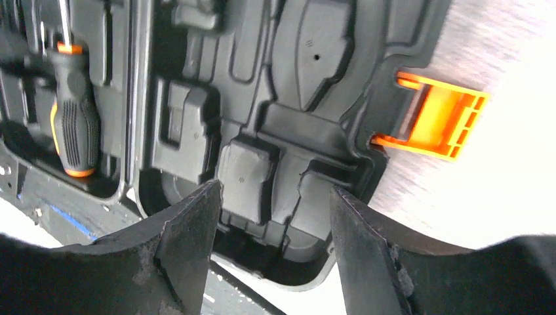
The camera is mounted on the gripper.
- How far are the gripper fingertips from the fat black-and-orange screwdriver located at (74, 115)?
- My estimate: 16.1 cm.
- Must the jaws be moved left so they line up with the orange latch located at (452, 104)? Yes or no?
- no
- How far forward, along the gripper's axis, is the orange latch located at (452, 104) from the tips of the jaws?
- 2.7 cm more.
